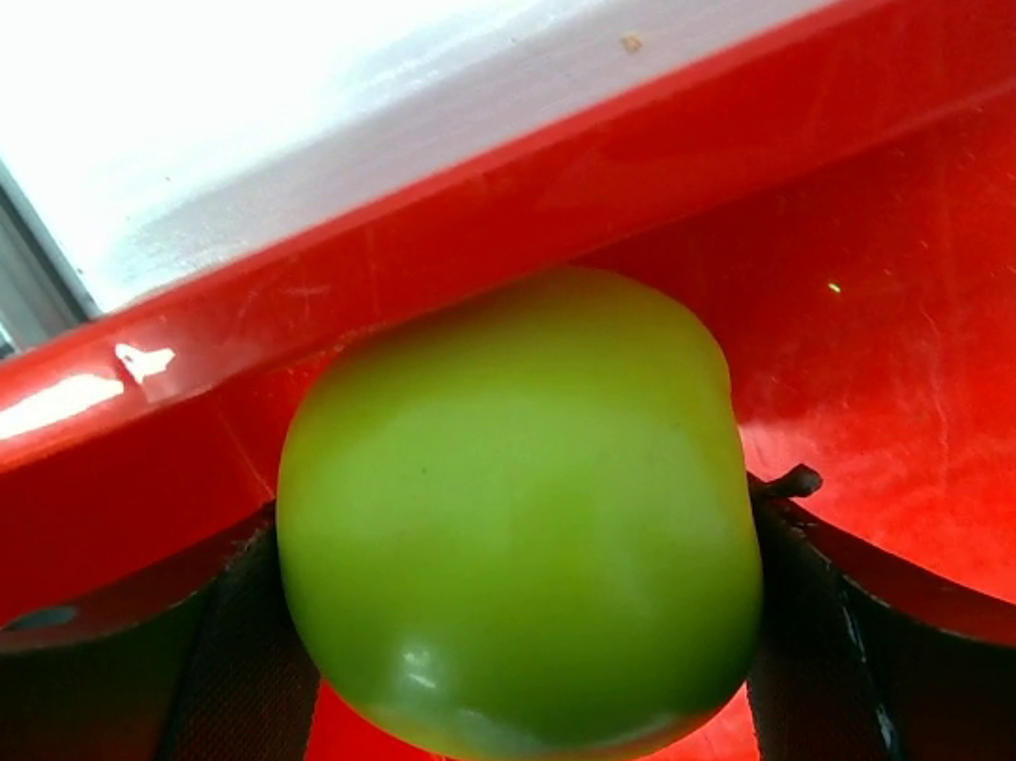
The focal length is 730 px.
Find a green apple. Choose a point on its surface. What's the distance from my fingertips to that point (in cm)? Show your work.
Where the fingertips would meet: pixel (532, 481), depth ≈ 14.9 cm
Green apple: pixel (521, 511), depth ≈ 9.2 cm
Ahead = object depth − fingertip depth = 9.2 − 14.9 = -5.7 cm
Right of the fingertips ≈ -0.1 cm
Down from the fingertips ≈ -0.3 cm
Distance = √(ahead² + right² + down²) = √((-5.7)² + (-0.1)² + (-0.3)²) = 5.7 cm
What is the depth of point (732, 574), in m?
0.091
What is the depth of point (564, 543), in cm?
9.2
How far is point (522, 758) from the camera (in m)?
0.098
